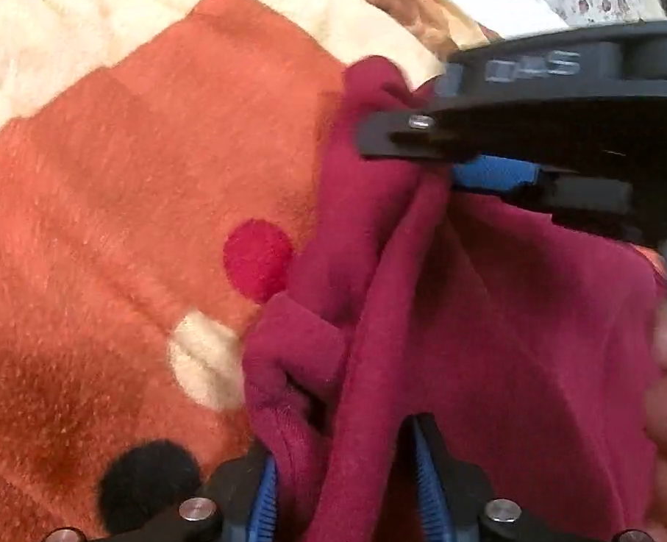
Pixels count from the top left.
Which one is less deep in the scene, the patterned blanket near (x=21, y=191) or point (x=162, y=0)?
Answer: the patterned blanket near (x=21, y=191)
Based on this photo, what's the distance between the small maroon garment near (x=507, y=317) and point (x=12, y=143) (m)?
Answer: 0.193 m
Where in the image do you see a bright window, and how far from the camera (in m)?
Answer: This photo doesn't show any bright window.
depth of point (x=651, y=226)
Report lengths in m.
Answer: 0.101 m
